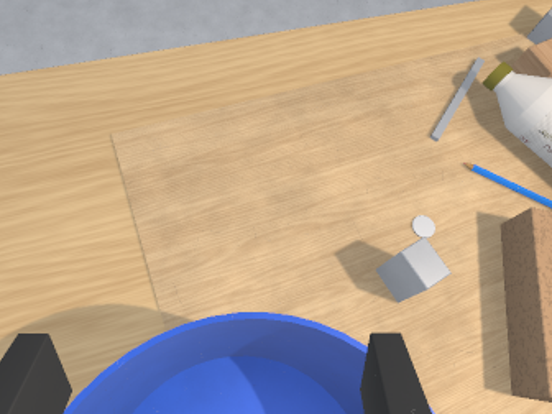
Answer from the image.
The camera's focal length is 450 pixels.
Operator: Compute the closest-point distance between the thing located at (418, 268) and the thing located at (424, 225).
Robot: 3 cm.
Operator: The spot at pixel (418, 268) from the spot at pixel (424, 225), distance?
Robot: 9 cm.
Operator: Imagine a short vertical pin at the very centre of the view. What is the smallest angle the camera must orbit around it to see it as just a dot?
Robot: 22 deg.
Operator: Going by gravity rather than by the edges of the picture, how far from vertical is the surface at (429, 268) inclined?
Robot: 90 deg.
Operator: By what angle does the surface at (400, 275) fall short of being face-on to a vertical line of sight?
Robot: 90 deg.
